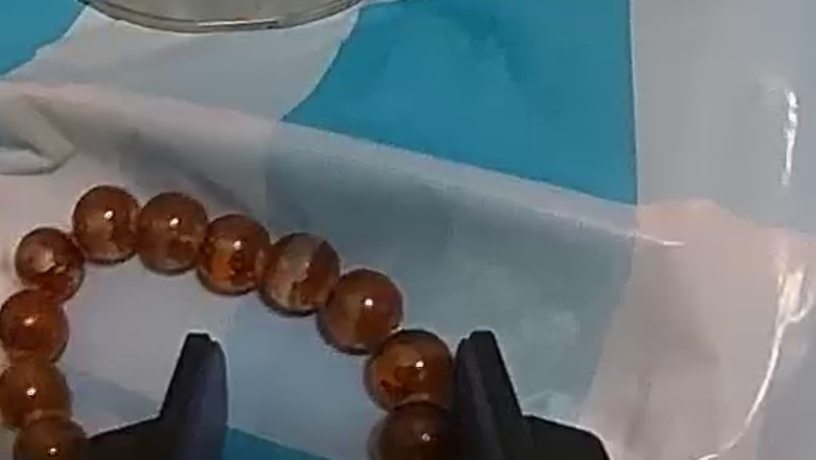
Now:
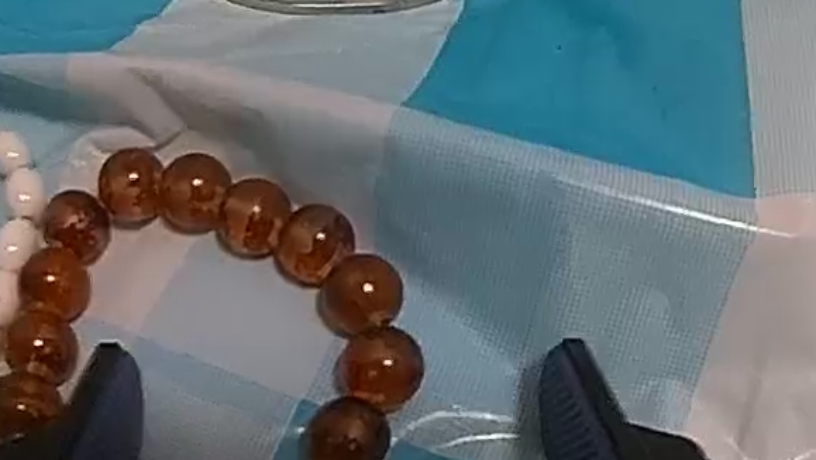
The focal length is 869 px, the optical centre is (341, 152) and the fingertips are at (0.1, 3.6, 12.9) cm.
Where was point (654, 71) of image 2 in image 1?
[541, 78]
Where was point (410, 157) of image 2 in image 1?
[290, 172]
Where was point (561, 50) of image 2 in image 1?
[450, 60]
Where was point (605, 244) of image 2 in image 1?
[489, 254]
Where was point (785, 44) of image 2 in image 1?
[674, 47]
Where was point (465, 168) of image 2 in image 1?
[346, 181]
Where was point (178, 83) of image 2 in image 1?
[66, 108]
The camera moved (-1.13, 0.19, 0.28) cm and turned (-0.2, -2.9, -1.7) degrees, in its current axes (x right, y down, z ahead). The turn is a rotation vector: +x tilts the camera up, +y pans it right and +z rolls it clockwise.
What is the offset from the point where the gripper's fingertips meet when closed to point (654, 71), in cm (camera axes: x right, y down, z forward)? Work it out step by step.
Same point in image 1: (541, 78)
Lens distortion: too large to triangulate
Depth ≈ 13.8 cm
Right of the camera ≈ 5.2 cm
Down from the camera ≈ -1.4 cm
From the fingertips = (right, down, depth) - fingertips = (5.2, -1.4, 13.8) - (0.1, 3.6, 12.9) = (5.1, -5.0, 0.9) cm
Between the fingers? no
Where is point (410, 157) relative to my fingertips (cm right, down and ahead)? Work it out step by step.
Same point in image 1: (290, 172)
Lens distortion: small
Without the rotation = (290, 172) rotated by (0.2, 2.9, 1.7) degrees = (334, 168)
Parallax in x = 334 - 410 = -76 px
Pixels from centre = 334 - 341 = -7 px
Depth = (focal length * move right - pixels from centre * move ahead) / parallax = (869 * (-1.13) - (-7) * 0.28) / (-76) = (-981.97 - (-1.96)) / (-76) = -980.01 / (-76) = 12.9 cm
Right of the camera = (x - centre x) * depth / focal length = (410 - 341) * 12.9 / 869 = 1.0 cm
Down from the camera = (y - centre y) * depth / focal length = (157 - 152) * 12.9 / 869 = 0.1 cm
From the fingertips = (right, down, depth) - fingertips = (1.0, 0.1, 12.9) - (0.1, 3.6, 12.9) = (0.9, -3.5, 0.0) cm
Between the fingers? no
